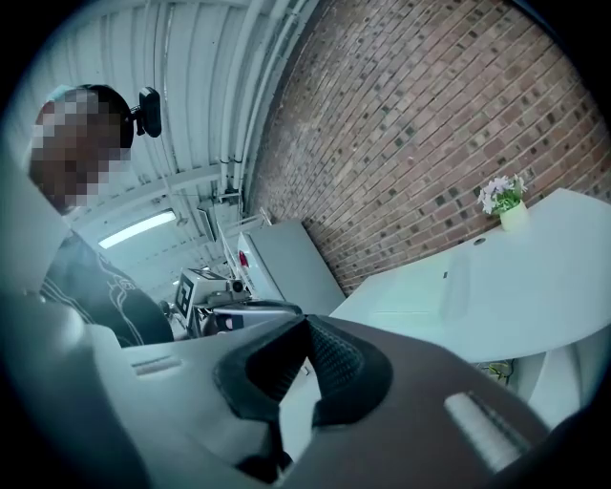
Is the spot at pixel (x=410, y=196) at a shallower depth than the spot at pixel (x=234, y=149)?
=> yes
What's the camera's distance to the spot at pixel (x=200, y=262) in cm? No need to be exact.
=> 373
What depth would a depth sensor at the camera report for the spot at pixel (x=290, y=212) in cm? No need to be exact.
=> 155
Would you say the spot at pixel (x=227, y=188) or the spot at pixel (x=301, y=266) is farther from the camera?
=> spot at pixel (x=227, y=188)
